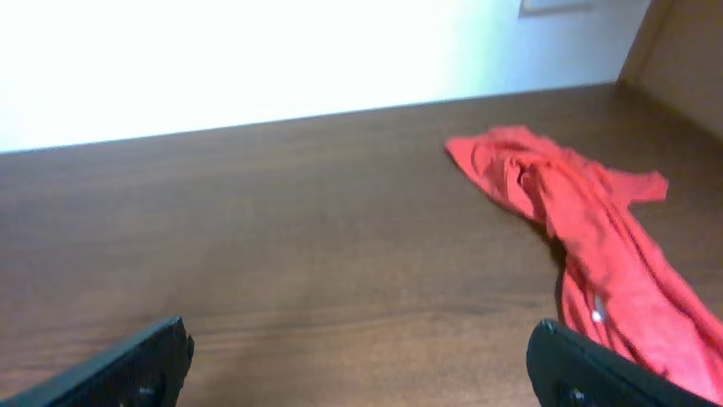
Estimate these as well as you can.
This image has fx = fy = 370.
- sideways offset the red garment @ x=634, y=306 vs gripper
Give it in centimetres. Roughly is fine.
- With respect to the gripper tips, the lateral displacement of the red garment is 23 cm right.
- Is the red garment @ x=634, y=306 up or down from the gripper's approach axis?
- For pointing at the red garment @ x=634, y=306, the required vertical shift in the gripper frame is down.
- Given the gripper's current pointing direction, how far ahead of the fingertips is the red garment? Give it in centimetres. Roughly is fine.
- In the gripper's forward direction, the gap from the tips to the red garment measures 17 cm.
